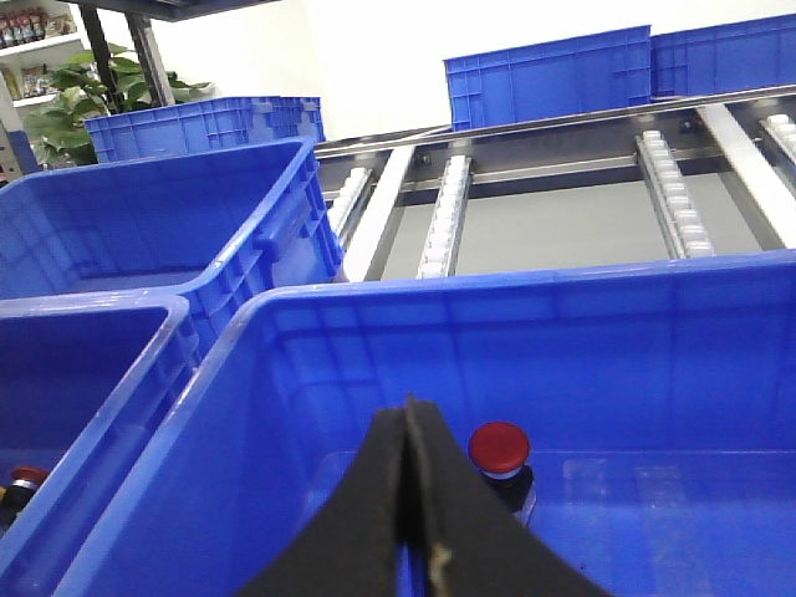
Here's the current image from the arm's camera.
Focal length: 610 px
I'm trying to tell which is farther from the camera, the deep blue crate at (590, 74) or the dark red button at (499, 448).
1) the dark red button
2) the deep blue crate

2

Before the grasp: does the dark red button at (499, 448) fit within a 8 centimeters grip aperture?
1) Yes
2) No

1

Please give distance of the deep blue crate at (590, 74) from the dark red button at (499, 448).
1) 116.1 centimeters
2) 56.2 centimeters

1

